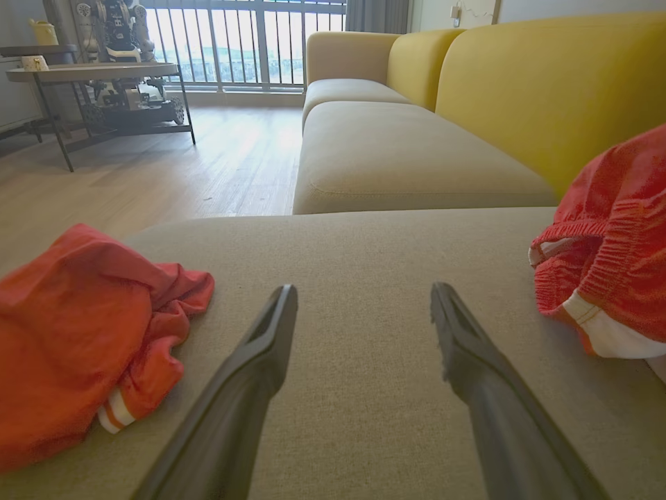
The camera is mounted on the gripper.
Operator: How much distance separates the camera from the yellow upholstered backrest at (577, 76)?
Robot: 69.8 cm
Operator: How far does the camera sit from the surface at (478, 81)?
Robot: 116.7 cm
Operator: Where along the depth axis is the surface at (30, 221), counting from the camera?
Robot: 133.4 cm
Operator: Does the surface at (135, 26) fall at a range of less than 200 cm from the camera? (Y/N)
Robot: N
